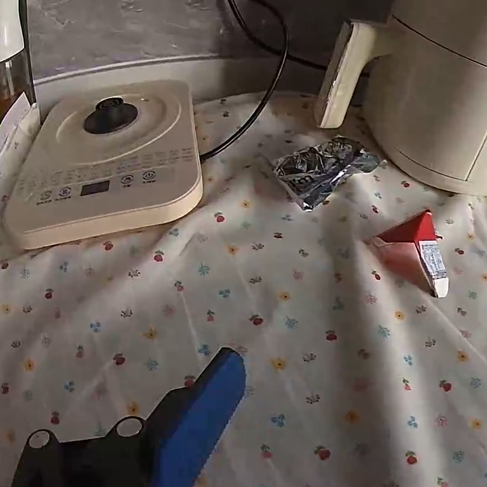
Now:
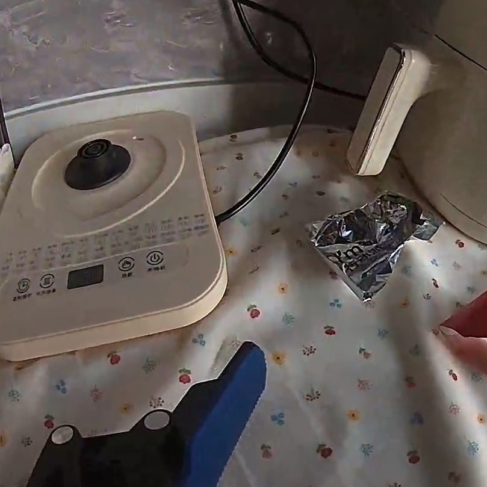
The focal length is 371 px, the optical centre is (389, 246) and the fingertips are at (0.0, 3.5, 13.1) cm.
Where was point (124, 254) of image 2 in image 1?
[126, 173]
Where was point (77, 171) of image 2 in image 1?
[94, 121]
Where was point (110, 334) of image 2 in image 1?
[108, 226]
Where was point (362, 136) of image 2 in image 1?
[323, 96]
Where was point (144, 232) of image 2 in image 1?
[142, 159]
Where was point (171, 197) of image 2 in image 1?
[166, 137]
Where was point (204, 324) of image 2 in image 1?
[180, 222]
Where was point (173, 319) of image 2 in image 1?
[157, 215]
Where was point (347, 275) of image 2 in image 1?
[298, 196]
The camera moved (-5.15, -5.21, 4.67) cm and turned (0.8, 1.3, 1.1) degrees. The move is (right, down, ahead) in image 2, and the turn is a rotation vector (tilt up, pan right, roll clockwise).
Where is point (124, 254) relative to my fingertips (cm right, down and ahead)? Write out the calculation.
Match in image 1: (126, 173)
Lens distortion: too large to triangulate
Estimated depth: about 17.2 cm
Right of the camera: about -15.1 cm
Down from the camera: about 0.5 cm
Offset = (right, down, depth) - fingertips = (-15.1, 0.5, 17.2) - (0.0, 3.5, 13.1) = (-15.1, -3.0, 4.1) cm
If I closed now, would that point be between the fingertips? no
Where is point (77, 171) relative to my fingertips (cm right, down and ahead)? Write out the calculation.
Match in image 1: (94, 121)
Lens distortion: too large to triangulate
Estimated depth: about 19.4 cm
Right of the camera: about -22.7 cm
Down from the camera: about -5.4 cm
Offset = (right, down, depth) - fingertips = (-22.7, -5.4, 19.4) - (0.0, 3.5, 13.1) = (-22.7, -8.9, 6.3) cm
If I closed now, would that point be between the fingertips? no
